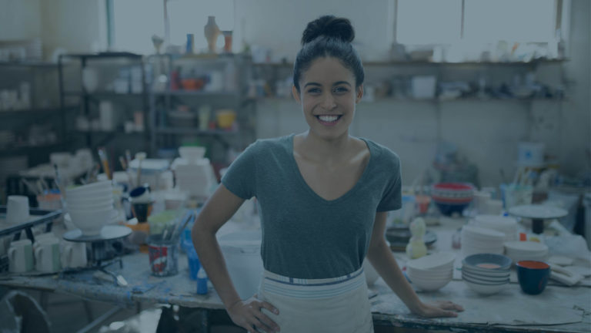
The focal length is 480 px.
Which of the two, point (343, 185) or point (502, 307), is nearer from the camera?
point (343, 185)

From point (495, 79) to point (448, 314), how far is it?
14.5 ft

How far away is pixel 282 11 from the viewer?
18.8 ft

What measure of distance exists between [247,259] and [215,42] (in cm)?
427

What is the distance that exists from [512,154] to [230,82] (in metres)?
3.32

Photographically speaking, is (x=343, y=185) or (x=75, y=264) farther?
(x=75, y=264)

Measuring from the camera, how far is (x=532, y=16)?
5.37 metres

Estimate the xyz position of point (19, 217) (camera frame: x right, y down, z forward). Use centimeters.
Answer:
(-122, 23, 214)

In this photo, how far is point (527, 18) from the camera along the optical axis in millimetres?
5375

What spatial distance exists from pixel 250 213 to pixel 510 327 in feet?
5.43

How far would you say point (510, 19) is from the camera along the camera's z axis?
17.7ft

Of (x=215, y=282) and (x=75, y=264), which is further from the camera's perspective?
(x=75, y=264)

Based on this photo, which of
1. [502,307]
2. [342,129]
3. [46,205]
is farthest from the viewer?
[46,205]

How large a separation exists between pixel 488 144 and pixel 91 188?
4.68m

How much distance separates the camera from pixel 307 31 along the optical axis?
1302 mm

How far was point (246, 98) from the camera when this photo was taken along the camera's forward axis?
5.66m

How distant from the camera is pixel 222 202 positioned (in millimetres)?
1328

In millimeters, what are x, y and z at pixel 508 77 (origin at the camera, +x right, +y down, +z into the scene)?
(2375, -992, 5375)

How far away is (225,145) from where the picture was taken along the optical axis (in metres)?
5.97

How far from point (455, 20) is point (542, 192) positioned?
228cm

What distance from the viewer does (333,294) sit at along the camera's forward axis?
1.27 metres

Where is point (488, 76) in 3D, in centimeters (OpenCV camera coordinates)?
(217, -101, 541)

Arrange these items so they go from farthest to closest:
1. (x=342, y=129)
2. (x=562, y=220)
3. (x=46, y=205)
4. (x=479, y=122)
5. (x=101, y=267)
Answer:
1. (x=479, y=122)
2. (x=562, y=220)
3. (x=46, y=205)
4. (x=101, y=267)
5. (x=342, y=129)
